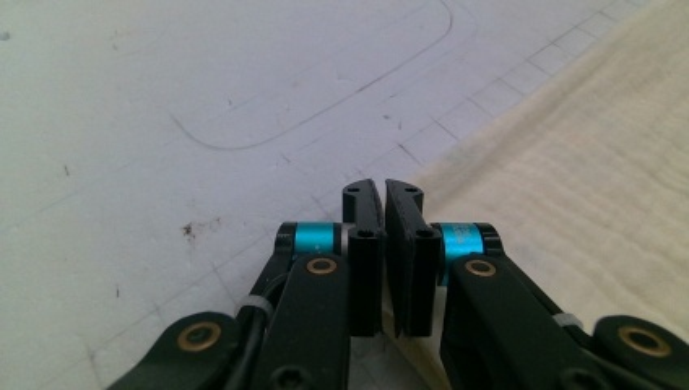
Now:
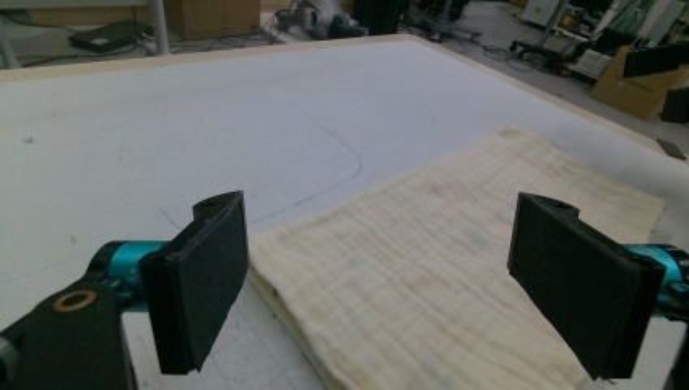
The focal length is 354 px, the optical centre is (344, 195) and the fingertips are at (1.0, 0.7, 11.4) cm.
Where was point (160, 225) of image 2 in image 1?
[172, 140]
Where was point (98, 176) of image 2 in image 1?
[90, 78]
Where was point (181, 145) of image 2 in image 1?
[192, 20]
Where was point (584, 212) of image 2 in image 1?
out of view
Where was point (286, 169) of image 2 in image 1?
[341, 38]
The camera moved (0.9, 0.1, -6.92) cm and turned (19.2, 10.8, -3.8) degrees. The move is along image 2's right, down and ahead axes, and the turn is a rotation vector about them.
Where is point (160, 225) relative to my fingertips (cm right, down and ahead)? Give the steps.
In image 1: (172, 140)
Lens distortion: small
Corrected for the turn = (172, 140) rotated by (-19.2, -10.8, 3.8) degrees = (81, 245)
Shift in x = 81 − 160 = -79 px
Pixels from centre = 81 − 344 = -263 px
Depth = (focal length × move right − pixels from centre × move ahead) / shift = (354 × 0.9 − (-263) × (-6.92)) / (-79) = (318.6 − 1819.96) / (-79) = -1501.36 / (-79) = 19.0 cm
Right of the camera = (x − centre x) × depth / focal length = (160 − 344) × 19.0 / 354 = -9.9 cm
Down from the camera = (y − centre y) × depth / focal length = (225 − 195) × 19.0 / 354 = 1.6 cm
Offset = (right, down, depth) − fingertips = (-9.9, 1.6, 19.0) − (1.0, 0.7, 11.4) = (-10.9, 0.9, 7.6) cm
Between the fingers? no
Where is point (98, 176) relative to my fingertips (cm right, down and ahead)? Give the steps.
In image 1: (90, 78)
Lens distortion: small
Corrected for the turn = (90, 78) rotated by (-19.2, -10.8, 3.8) degrees = (0, 172)
Shift in x = 0 − 98 = -98 px
Pixels from centre = 0 − 344 = -344 px
Depth = (focal length × move right − pixels from centre × move ahead) / shift = (354 × 0.9 − (-344) × (-6.92)) / (-98) = (318.6 − 2380.48) / (-98) = -2061.88 / (-98) = 21.0 cm
Right of the camera ≈ -14.8 cm
Down from the camera ≈ -1.1 cm
Offset = (right, down, depth) − fingertips = (-14.8, -1.1, 21.0) − (1.0, 0.7, 11.4) = (-15.8, -1.8, 9.6) cm
Between the fingers? no
